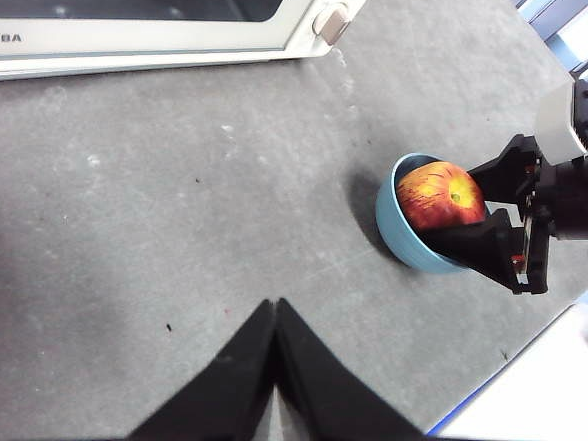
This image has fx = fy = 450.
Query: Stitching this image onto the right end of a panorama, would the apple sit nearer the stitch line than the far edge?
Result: no
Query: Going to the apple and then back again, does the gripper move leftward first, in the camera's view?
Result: no
